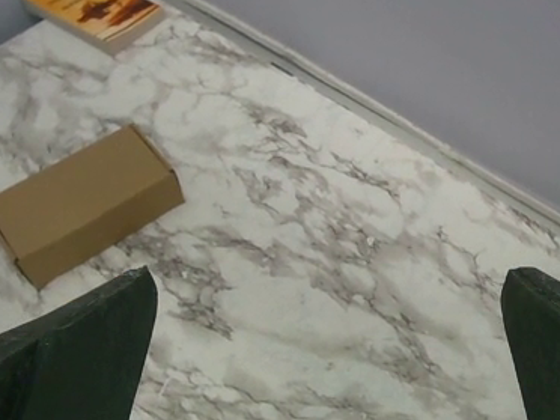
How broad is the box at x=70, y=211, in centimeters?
Roughly 10.8cm.

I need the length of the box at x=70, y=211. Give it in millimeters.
It measures roughly 178mm.

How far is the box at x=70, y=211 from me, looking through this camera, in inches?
Somewhere near 23.9in.

